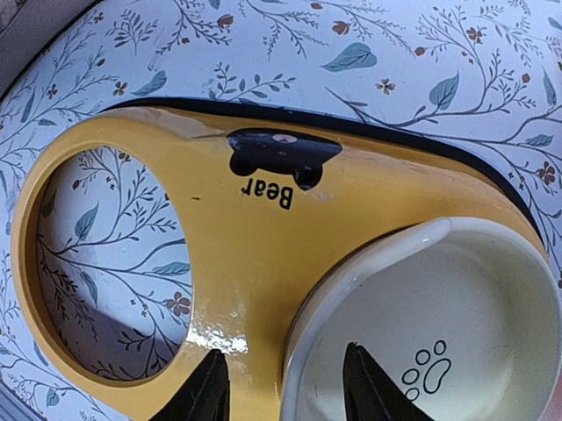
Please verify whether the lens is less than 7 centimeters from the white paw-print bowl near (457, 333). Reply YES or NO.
NO.
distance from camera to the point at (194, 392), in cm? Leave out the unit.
6.6
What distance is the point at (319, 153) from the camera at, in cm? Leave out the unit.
11.8
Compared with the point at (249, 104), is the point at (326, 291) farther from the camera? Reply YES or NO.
NO.
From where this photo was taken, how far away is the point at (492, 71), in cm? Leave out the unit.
15.1
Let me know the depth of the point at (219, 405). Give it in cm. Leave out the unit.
8.4
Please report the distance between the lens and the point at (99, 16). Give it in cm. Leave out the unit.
19.0
